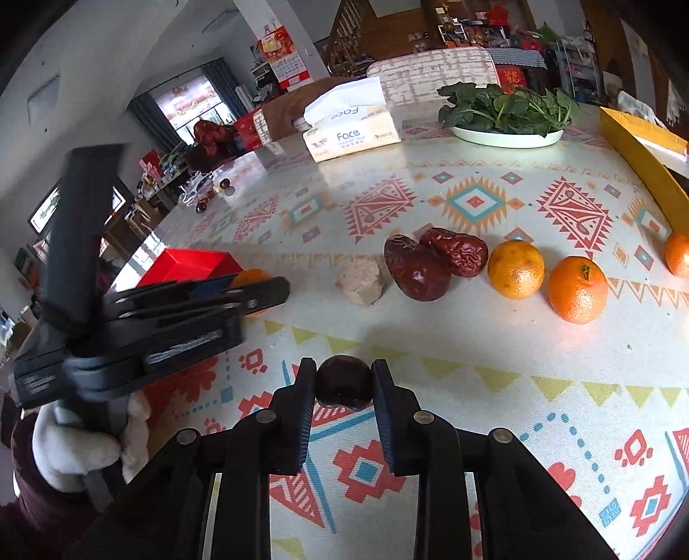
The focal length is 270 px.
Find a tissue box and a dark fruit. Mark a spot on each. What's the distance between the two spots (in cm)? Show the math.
Tissue box: pixel (357, 129), depth ≈ 31.7 cm
Dark fruit: pixel (420, 271), depth ≈ 13.5 cm
Difference in the image plane ≈ 22.3 cm
Depth difference = 31.7 - 13.5 = 18.2 cm
Distance = √(difference in the image plane² + depth difference²) = √(22.3² + 18.2²) = 28.8 cm
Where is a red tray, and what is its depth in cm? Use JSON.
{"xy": [180, 265], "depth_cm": 35.8}
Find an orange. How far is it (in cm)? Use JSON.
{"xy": [515, 263], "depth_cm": 11.2}
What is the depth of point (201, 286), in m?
0.169
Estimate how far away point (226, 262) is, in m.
0.225
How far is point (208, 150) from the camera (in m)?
2.887
